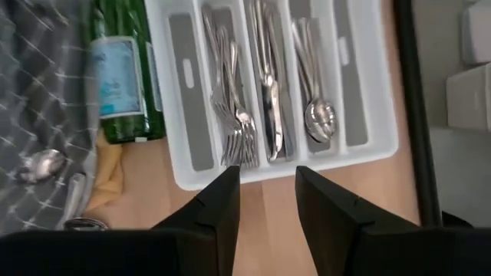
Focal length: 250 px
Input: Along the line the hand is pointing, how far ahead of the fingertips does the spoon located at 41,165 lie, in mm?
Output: 208 millimeters.
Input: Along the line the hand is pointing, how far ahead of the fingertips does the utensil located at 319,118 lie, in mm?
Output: 239 millimeters.
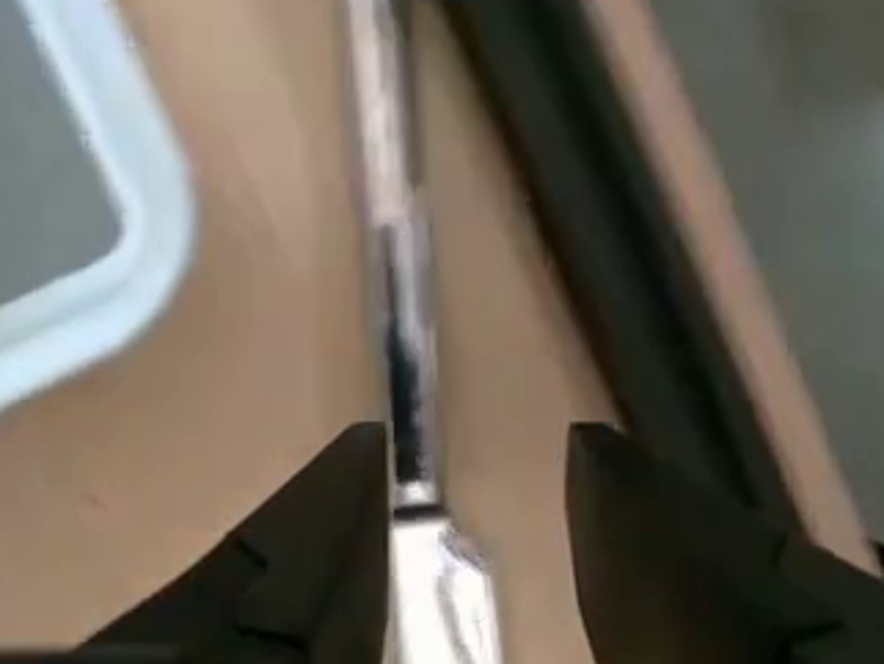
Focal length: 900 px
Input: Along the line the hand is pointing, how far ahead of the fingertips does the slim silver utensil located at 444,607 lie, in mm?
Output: 46 millimeters.
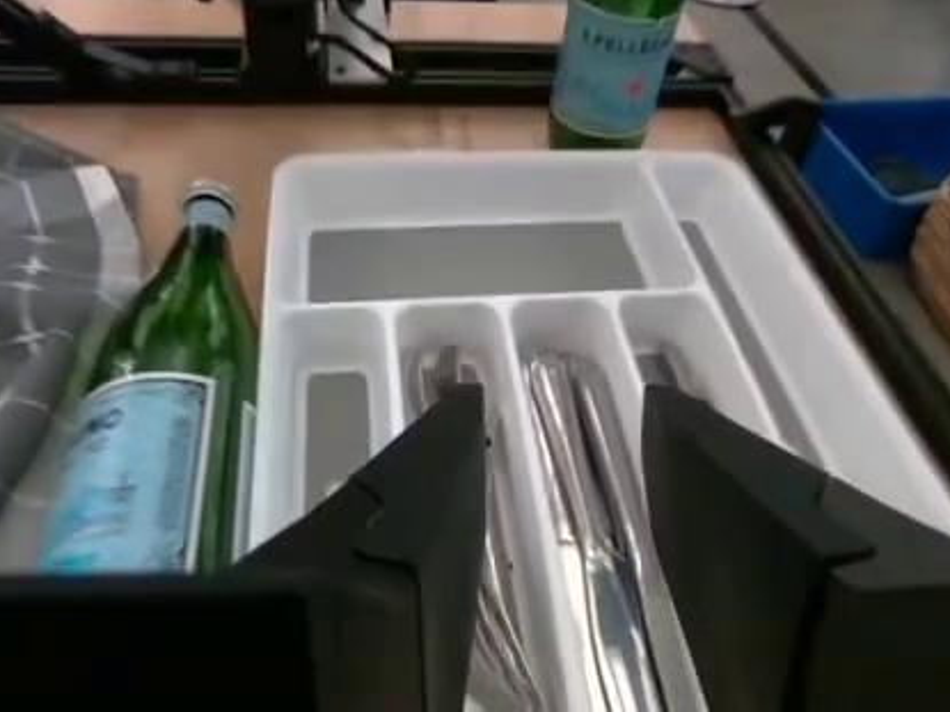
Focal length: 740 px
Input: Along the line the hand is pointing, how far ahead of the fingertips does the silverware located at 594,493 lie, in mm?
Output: 205 millimeters.
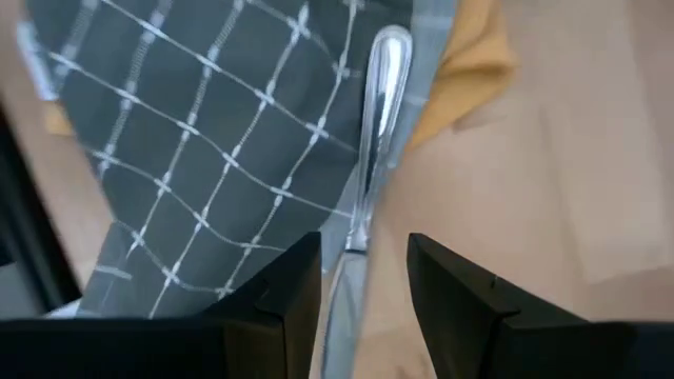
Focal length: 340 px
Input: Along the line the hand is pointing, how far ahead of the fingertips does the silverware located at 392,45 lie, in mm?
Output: 79 millimeters.
